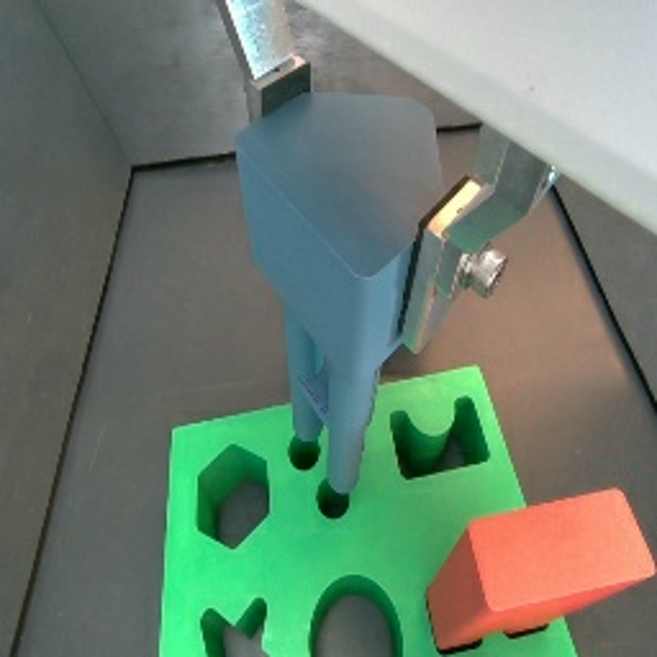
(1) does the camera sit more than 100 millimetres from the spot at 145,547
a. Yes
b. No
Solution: a
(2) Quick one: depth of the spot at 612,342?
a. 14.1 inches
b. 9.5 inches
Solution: a
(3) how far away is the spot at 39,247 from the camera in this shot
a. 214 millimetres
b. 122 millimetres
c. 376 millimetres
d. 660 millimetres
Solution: c
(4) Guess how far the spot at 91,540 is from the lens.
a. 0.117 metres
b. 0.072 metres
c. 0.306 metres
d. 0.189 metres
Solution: c
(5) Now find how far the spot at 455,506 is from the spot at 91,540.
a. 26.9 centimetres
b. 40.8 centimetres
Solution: a
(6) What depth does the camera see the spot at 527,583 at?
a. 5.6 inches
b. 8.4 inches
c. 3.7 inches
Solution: a
